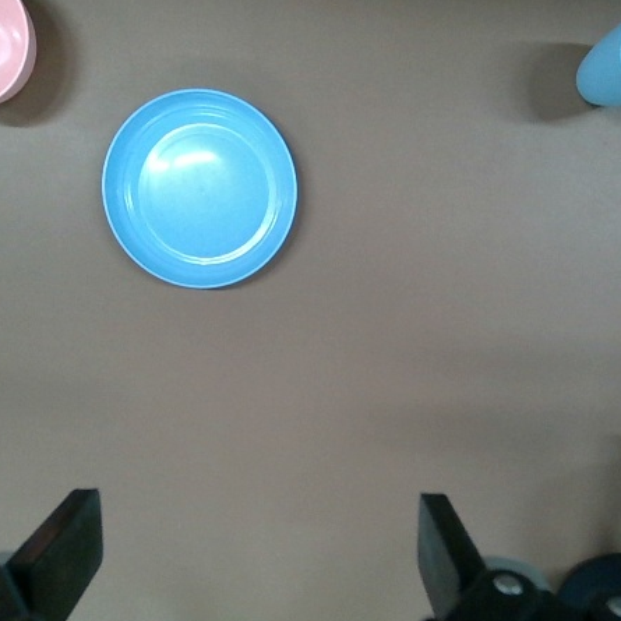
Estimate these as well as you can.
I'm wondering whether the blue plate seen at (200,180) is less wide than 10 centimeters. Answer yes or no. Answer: no
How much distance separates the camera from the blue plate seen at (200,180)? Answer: 56.2 centimeters
